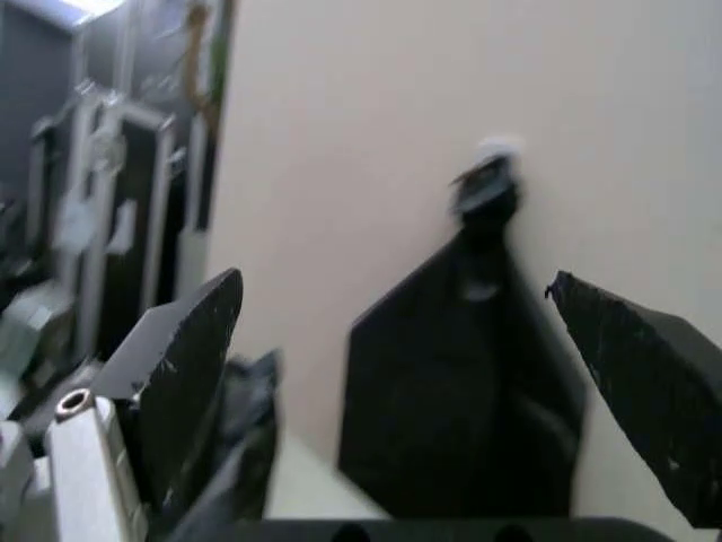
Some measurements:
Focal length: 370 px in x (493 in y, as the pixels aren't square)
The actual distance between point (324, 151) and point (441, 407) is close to 0.356m.
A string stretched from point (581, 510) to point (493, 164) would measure 0.287m.
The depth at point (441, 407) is 0.447m.
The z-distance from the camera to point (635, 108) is 0.361m.
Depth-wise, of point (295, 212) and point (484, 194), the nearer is point (484, 194).
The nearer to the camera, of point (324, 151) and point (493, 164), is point (493, 164).
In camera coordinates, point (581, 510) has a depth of 0.374m.
